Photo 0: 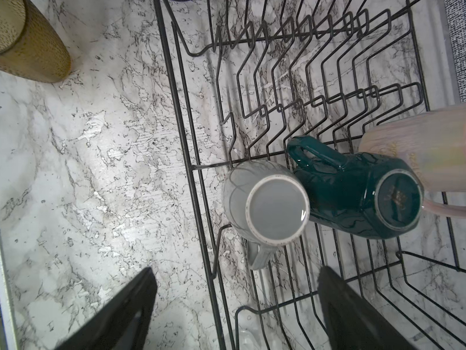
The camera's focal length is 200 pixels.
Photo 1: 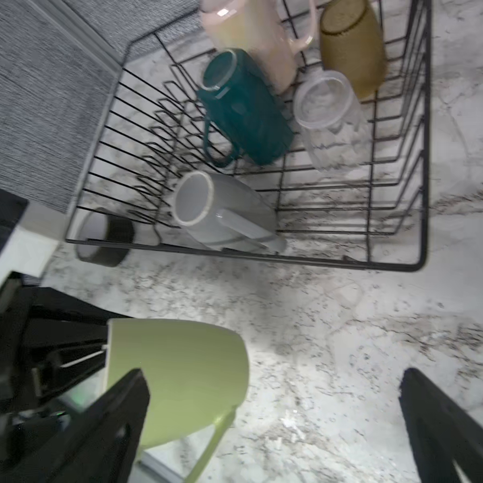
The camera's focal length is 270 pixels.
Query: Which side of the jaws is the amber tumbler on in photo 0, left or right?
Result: Left.
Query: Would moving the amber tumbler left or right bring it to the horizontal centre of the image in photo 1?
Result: Left.
